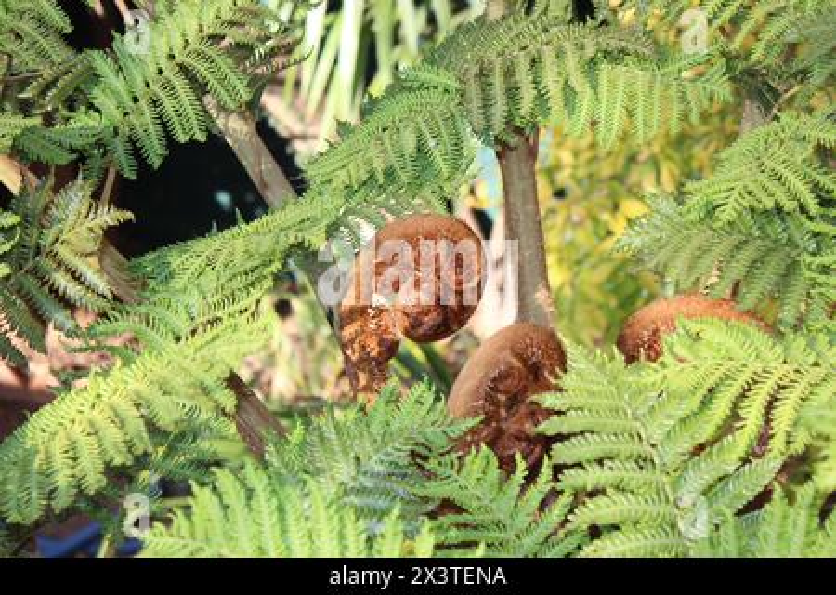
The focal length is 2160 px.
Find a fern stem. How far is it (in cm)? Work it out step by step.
Location: (526, 229)
Endpoints: (517, 138), (537, 324)
Span in pixels = √((537 − 517)² + (324 − 138)²) = 187 px
Actual span ≈ 14.0 cm
Distance from the camera = focal length × actual span ÷ span in pixels = 2160 × 14.0 ÷ 187 = 161.7 cm
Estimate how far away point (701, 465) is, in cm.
129.9
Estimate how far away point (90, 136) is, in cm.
155.1
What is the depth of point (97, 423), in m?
1.36
